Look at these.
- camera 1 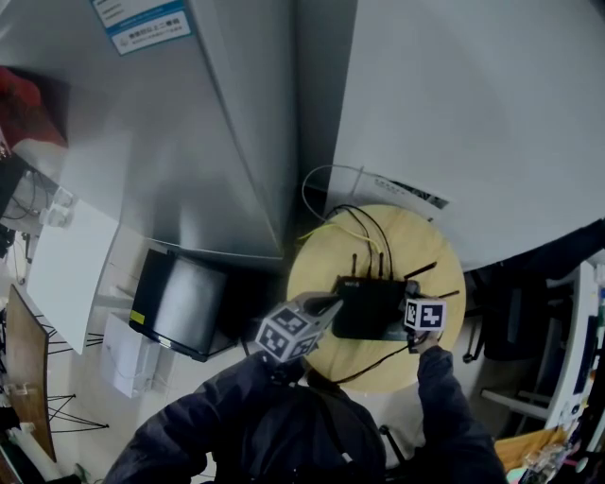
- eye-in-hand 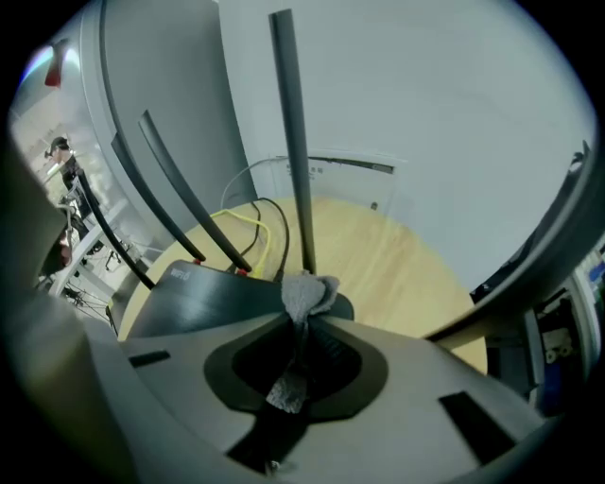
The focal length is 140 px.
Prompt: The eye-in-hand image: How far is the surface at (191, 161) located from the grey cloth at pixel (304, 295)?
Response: In the real scene, the surface at (191, 161) and the grey cloth at pixel (304, 295) are separated by 51.6 cm, point to point.

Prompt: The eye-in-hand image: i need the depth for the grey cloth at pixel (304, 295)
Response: The camera sees the grey cloth at pixel (304, 295) at a depth of 10.0 cm.

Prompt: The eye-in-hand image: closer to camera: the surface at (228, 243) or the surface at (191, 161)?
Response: For the surface at (228, 243) versus the surface at (191, 161), closer to the camera is the surface at (228, 243).

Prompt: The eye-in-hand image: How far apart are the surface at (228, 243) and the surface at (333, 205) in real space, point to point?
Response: The 3D distance between the surface at (228, 243) and the surface at (333, 205) comes to 23.9 cm.

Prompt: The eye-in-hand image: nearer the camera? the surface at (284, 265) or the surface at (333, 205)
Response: Comparing the surface at (284, 265) with the surface at (333, 205), the nearer to the camera is the surface at (284, 265).

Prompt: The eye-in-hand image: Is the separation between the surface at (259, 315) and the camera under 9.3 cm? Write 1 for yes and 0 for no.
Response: 0

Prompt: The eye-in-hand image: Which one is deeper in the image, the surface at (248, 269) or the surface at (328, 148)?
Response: Of the pair the surface at (328, 148) and the surface at (248, 269), the one farther out is the surface at (328, 148).

